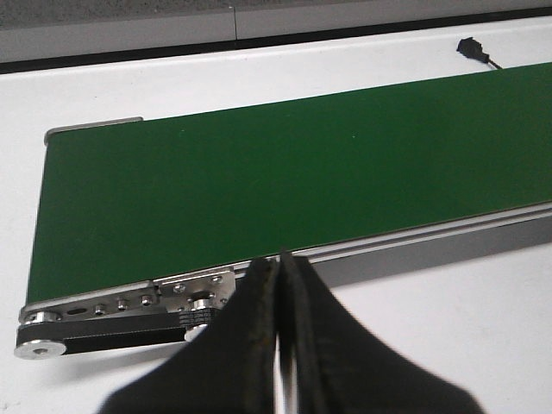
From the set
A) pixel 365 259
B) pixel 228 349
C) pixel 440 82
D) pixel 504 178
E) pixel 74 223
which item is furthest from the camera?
pixel 440 82

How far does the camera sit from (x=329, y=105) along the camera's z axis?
1.231 ft

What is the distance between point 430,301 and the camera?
1.113 feet

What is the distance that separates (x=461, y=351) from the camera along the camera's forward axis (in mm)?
316

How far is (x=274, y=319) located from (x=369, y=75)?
0.46 metres

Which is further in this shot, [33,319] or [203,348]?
[33,319]

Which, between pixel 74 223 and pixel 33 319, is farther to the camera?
pixel 74 223

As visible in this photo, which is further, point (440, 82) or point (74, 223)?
point (440, 82)

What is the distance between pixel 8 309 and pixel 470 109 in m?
0.41

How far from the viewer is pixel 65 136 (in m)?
0.35

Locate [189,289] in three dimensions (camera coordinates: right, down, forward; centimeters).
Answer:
(-5.8, 6.8, 28.2)

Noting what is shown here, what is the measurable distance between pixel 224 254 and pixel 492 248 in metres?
0.24

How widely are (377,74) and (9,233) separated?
0.42m

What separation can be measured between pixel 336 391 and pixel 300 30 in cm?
54.1

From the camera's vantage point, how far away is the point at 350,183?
1.056ft

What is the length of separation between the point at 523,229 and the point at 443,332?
0.422 ft

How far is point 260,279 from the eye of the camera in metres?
0.10

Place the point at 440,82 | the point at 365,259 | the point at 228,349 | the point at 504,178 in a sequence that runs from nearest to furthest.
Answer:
the point at 228,349 → the point at 504,178 → the point at 365,259 → the point at 440,82

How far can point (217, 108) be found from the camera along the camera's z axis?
1.555ft

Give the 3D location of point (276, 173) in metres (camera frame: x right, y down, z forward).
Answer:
(0.000, -0.011, 0.327)

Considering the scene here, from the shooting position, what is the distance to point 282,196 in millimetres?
314

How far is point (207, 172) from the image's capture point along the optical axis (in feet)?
1.07

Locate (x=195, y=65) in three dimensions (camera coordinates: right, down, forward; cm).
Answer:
(-10.0, -14.9, 51.9)
